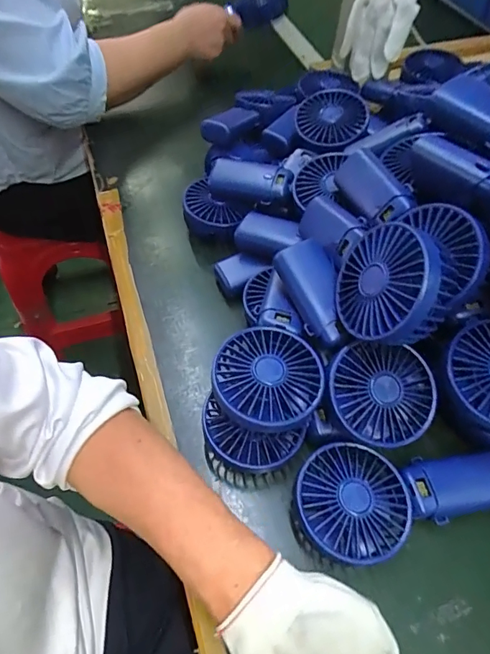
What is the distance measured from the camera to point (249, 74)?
30.09 inches

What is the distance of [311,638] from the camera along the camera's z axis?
10.52 inches

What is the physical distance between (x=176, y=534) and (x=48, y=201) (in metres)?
0.704

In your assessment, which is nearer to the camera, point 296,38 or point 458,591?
point 458,591

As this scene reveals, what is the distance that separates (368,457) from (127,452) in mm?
192

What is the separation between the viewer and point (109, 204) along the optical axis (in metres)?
0.569

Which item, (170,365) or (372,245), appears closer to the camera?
(372,245)

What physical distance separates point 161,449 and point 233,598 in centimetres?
11.1

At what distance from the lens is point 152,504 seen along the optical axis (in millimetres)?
321

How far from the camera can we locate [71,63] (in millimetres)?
534

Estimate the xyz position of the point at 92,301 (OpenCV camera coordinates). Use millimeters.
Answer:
(-477, -82, 1352)

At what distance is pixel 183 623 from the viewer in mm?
427

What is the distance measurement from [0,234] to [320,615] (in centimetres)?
90.9

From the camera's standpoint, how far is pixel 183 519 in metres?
0.308

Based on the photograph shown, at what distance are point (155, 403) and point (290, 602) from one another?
211 mm

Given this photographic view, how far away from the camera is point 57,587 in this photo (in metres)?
0.376

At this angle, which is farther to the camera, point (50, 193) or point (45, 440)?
point (50, 193)

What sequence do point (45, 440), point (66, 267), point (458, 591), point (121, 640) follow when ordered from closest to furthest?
point (45, 440)
point (458, 591)
point (121, 640)
point (66, 267)

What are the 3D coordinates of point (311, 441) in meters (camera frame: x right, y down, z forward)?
(0.057, 0.100, 0.385)

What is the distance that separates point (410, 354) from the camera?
1.183ft

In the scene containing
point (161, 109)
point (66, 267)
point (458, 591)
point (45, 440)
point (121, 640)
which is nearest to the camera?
point (45, 440)

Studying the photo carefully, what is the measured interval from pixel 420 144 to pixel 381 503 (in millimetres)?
291

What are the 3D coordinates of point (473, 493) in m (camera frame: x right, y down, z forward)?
(0.185, 0.135, 0.365)
